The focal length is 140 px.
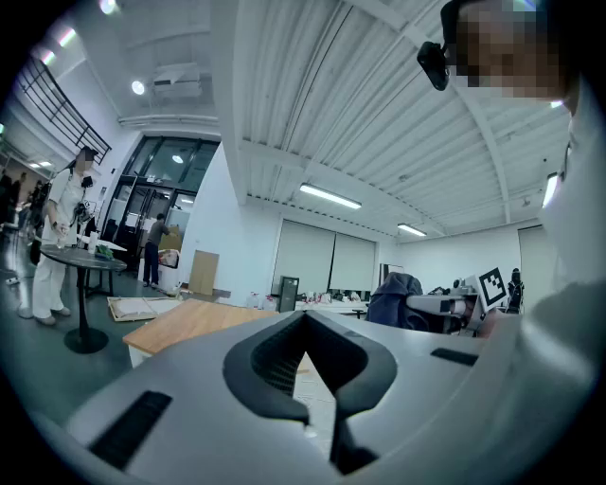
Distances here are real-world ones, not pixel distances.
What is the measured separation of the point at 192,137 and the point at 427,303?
23.781 ft

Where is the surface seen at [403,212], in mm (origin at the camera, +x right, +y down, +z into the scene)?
(2365, -705, 2929)

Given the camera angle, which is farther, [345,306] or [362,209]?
[345,306]

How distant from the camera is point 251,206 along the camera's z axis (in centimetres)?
402.8

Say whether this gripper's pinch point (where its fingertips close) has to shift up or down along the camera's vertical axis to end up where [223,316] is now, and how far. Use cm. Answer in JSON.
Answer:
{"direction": "down", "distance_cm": 64.9}

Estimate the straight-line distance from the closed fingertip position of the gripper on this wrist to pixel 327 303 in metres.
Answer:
4.573

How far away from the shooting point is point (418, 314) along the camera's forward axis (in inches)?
8.13

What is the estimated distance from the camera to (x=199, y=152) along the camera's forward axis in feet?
13.503

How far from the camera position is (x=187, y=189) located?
3.690 meters

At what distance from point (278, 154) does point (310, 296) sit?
148.43 inches

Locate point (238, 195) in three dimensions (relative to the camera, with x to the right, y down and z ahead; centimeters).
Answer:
(-165.5, -119.1, 334.1)

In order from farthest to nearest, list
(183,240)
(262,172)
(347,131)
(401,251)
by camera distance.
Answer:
1. (401,251)
2. (183,240)
3. (262,172)
4. (347,131)

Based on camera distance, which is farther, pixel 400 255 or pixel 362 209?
pixel 400 255

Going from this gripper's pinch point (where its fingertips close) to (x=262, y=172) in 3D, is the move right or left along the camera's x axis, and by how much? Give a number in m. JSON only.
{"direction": "left", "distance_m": 0.854}

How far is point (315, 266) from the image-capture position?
14.792 ft

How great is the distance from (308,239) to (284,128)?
329.5cm

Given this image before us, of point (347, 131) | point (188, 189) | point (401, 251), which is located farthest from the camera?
point (401, 251)

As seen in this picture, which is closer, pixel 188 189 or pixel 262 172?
pixel 262 172

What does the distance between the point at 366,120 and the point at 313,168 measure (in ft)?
3.567

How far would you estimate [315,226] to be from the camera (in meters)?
4.636

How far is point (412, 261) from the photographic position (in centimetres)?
462.5

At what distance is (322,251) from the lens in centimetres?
466.4

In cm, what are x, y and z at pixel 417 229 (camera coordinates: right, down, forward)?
(311.5, -35.2, 330.9)

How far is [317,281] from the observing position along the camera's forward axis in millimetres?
4449

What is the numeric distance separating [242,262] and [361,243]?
4171 mm

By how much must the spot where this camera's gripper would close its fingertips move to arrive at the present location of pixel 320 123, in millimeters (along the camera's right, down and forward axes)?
(205, -1540, 1363)

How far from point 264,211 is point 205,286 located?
8.683 ft
